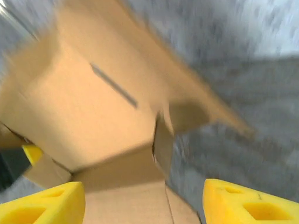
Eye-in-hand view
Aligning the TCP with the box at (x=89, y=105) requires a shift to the left.
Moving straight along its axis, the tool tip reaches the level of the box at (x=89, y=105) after 16.0 cm.
